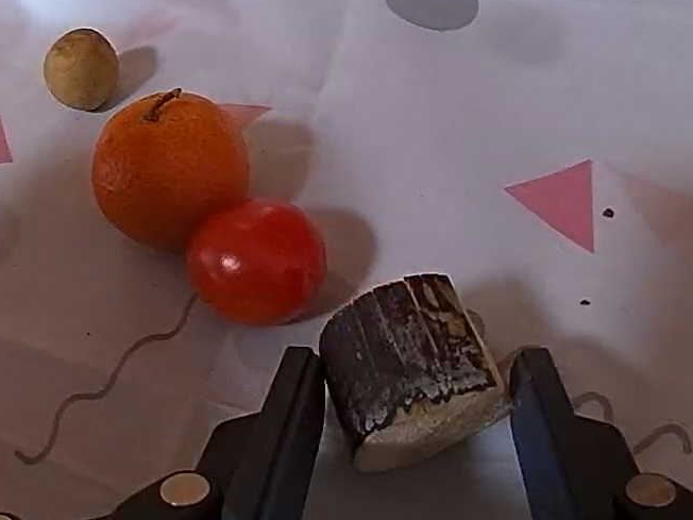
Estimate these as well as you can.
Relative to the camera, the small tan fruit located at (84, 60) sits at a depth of 182 mm.
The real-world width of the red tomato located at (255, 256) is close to 31 mm.
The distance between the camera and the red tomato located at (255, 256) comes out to 132 mm.
